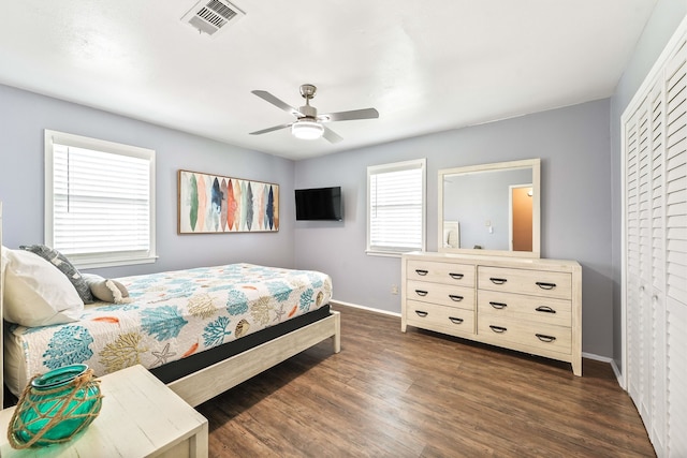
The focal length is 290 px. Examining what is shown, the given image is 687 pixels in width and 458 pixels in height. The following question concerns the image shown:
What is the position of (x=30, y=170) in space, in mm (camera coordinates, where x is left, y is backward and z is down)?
(2733, -2557, -516)

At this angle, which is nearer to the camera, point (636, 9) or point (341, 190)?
point (636, 9)

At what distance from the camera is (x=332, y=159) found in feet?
15.4

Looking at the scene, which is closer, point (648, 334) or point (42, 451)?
point (42, 451)

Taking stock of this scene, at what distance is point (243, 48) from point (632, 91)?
266 cm

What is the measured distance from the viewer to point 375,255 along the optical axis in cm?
424

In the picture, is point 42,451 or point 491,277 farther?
point 491,277

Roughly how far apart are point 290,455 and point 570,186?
10.7 feet

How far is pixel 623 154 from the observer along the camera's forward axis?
2180 millimetres

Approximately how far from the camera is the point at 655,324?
1553mm

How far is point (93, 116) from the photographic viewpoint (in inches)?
114

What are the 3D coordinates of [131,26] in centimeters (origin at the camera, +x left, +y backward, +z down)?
(125, -173, -120)

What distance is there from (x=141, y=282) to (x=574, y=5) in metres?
3.53

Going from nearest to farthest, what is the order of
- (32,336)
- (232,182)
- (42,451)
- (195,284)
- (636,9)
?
(42,451) < (32,336) < (636,9) < (195,284) < (232,182)

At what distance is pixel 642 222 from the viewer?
5.83ft

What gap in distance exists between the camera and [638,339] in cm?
187

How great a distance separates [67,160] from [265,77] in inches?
82.9

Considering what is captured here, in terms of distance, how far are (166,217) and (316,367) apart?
2.47 m

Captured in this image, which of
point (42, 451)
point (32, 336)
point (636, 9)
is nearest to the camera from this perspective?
point (42, 451)

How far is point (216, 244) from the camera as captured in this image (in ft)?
13.0

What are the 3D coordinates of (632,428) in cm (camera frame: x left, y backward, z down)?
(-175, -177, 121)

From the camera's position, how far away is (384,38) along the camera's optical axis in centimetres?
185

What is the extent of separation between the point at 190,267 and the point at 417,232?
9.67 feet
